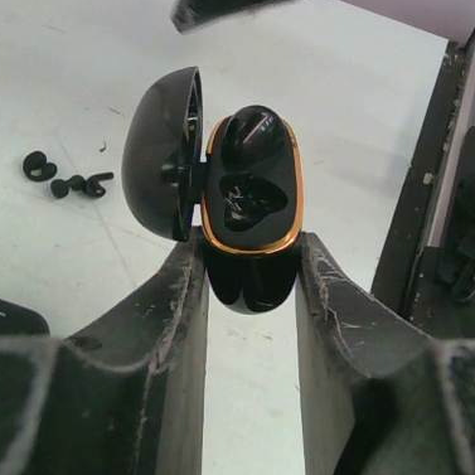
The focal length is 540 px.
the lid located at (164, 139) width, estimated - 16 mm
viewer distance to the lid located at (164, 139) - 112 mm
